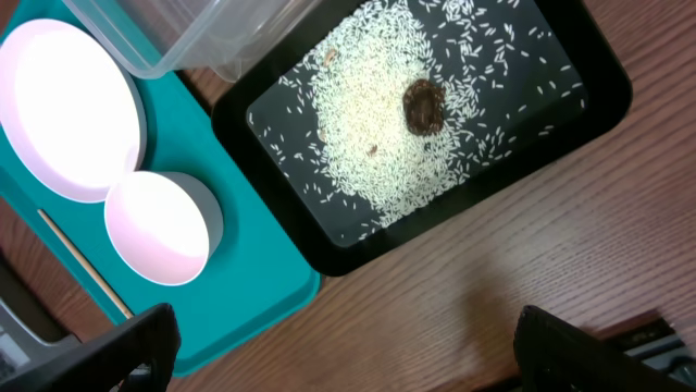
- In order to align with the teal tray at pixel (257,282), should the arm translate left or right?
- left
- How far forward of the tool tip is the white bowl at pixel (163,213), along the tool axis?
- 26.7 centimetres
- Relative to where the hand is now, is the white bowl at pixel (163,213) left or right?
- left
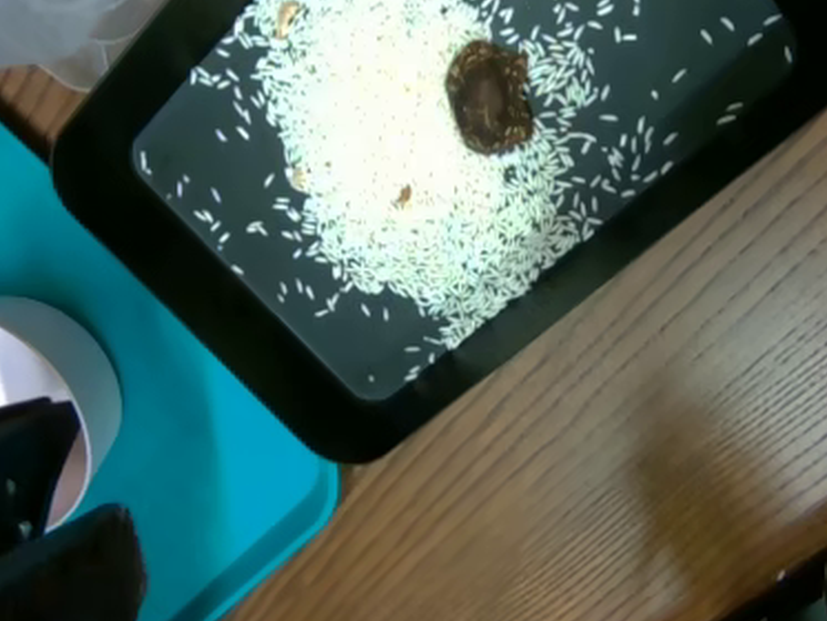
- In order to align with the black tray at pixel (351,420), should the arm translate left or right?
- left
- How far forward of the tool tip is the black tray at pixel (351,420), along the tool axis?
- 21.1 centimetres
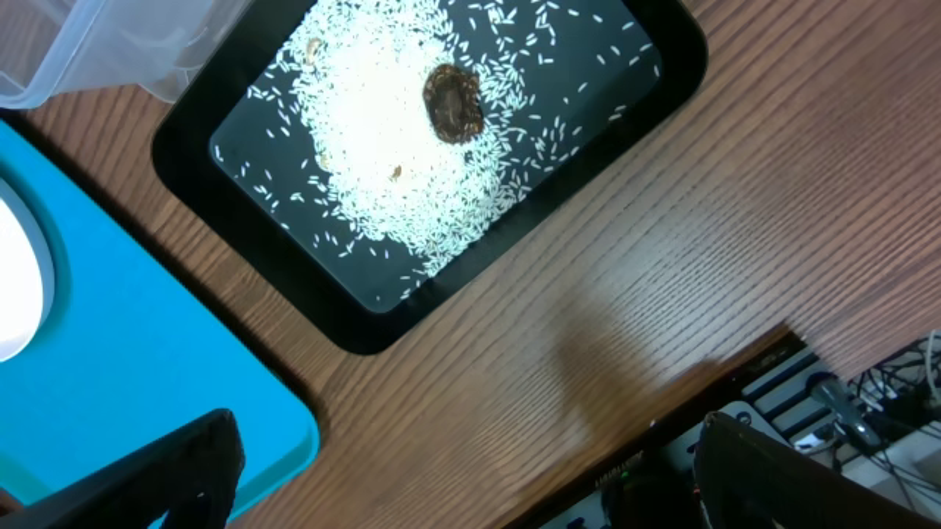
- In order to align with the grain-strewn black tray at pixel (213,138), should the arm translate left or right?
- left
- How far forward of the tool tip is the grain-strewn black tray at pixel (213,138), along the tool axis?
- 24.2 centimetres
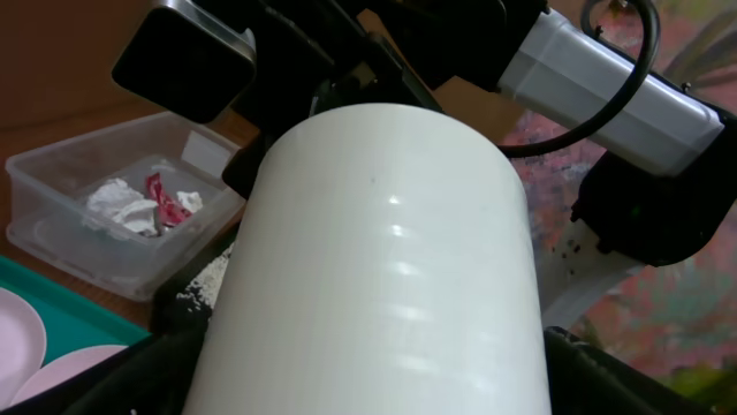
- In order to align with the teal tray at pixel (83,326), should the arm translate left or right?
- left
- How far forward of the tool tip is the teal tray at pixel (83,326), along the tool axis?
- 23.5 centimetres
